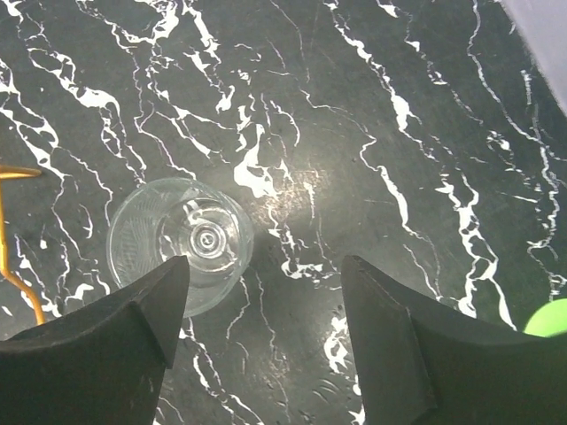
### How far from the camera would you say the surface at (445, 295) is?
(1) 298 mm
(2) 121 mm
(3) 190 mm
(1) 298 mm

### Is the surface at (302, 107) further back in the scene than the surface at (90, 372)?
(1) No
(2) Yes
(2) Yes

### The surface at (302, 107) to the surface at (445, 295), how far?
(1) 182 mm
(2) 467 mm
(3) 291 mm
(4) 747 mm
(1) 182 mm

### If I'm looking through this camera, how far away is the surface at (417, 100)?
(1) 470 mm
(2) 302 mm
(2) 302 mm

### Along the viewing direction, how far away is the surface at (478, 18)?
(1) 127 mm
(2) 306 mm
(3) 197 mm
(2) 306 mm

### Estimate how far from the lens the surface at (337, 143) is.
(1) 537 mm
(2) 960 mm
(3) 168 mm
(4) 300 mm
(4) 300 mm

